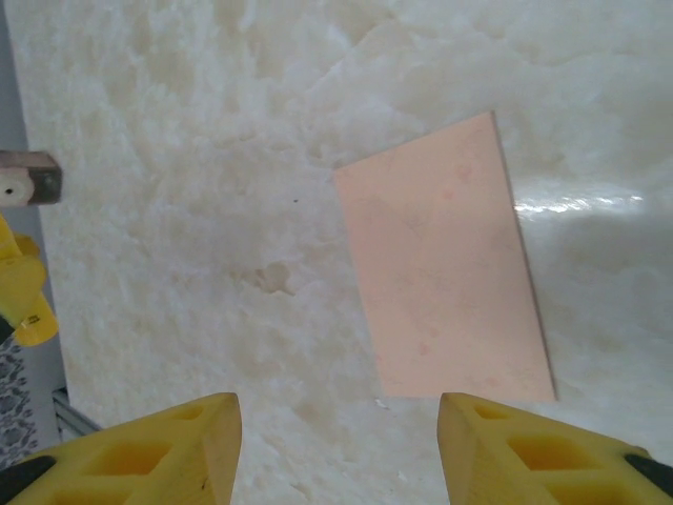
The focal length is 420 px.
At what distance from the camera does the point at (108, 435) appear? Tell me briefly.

Along the camera's viewing axis, the point at (108, 435) is 0.070 m out.

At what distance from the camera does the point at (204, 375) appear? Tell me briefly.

Along the camera's viewing axis, the point at (204, 375) is 0.429 m out.

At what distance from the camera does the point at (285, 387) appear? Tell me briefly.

Along the camera's viewing axis, the point at (285, 387) is 0.356 m out.

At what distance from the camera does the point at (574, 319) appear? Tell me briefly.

Along the camera's viewing axis, the point at (574, 319) is 0.212 m out.

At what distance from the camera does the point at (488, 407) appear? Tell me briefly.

Along the camera's viewing axis, the point at (488, 407) is 0.082 m out.

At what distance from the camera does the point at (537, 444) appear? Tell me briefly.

Along the camera's viewing axis, the point at (537, 444) is 0.071 m out.

